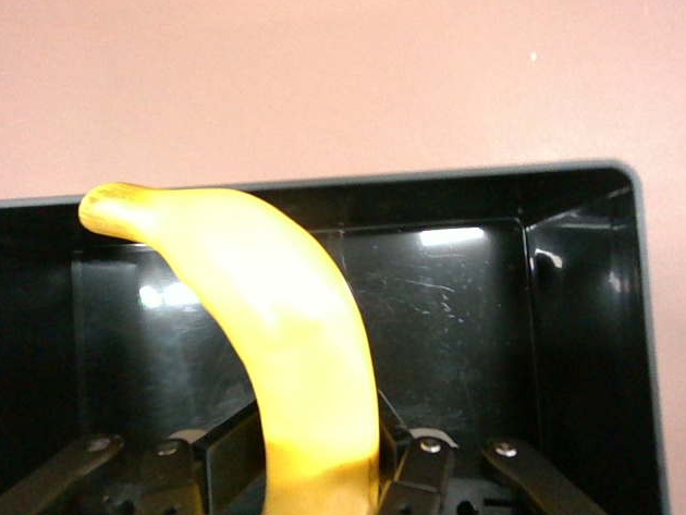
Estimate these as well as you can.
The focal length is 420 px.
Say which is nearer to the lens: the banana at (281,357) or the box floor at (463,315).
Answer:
The banana.
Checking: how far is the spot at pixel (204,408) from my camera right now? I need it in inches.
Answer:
10.7 in.
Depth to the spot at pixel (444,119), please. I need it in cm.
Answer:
28.1 cm.
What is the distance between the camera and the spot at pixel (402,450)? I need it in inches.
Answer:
4.4 in.
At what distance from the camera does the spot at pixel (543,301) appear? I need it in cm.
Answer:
26.0 cm.
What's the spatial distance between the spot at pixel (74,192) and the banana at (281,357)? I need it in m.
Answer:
0.252 m.
